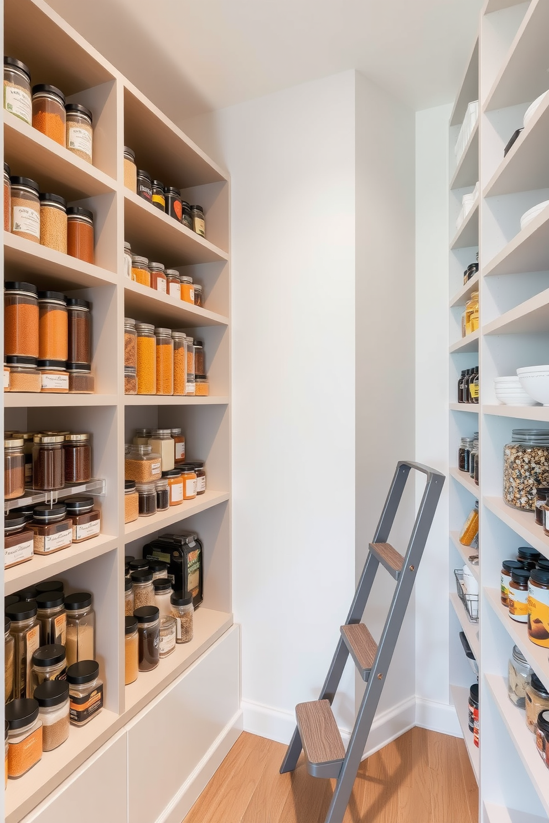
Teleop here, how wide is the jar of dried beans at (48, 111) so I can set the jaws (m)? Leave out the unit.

0.060

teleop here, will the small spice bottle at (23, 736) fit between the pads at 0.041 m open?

no

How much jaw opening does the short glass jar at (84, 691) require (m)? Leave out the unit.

0.065

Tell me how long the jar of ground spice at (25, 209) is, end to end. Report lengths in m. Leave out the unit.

0.111

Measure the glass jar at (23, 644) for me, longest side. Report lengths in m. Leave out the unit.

0.175

